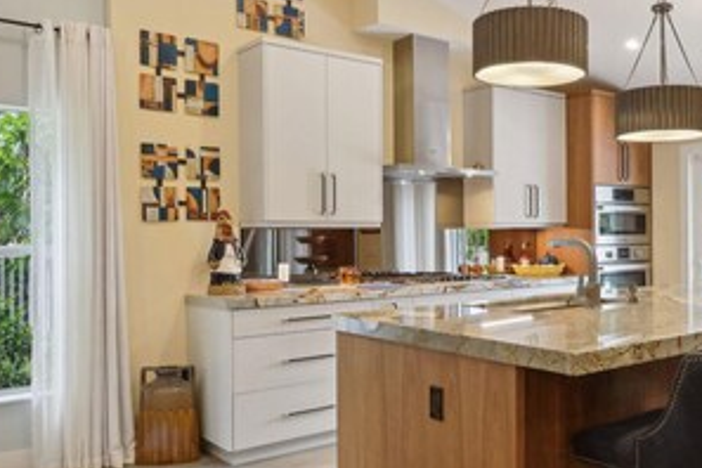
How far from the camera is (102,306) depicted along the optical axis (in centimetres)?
433

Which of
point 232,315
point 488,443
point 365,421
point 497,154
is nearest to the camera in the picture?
point 488,443

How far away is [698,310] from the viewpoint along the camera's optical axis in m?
2.78

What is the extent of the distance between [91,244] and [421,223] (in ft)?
7.53

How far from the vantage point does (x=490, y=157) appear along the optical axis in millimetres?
5650

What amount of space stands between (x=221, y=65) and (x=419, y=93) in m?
1.36

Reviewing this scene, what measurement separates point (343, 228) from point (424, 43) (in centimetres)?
145

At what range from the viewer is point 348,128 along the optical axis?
4928 mm

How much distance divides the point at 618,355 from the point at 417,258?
3.63 metres

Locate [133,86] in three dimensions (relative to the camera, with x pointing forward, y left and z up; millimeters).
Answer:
(4542, 1183, 838)

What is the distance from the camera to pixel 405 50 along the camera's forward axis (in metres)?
5.38

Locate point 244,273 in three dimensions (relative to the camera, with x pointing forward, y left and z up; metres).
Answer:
(4.97, 0.64, -0.25)

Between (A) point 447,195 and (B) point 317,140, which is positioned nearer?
(B) point 317,140

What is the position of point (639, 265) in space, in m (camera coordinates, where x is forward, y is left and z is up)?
(6.02, -2.47, -0.27)

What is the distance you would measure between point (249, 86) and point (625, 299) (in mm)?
2685

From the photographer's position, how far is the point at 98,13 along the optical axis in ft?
14.8

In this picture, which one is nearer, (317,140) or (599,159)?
(317,140)

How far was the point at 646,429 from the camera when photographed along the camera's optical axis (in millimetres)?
2121

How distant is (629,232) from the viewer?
5.97 m

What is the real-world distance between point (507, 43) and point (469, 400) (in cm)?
116

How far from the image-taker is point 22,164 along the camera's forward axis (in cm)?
442

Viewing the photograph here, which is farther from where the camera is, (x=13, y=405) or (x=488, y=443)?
(x=13, y=405)

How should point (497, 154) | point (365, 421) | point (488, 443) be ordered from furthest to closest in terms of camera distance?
point (497, 154)
point (365, 421)
point (488, 443)
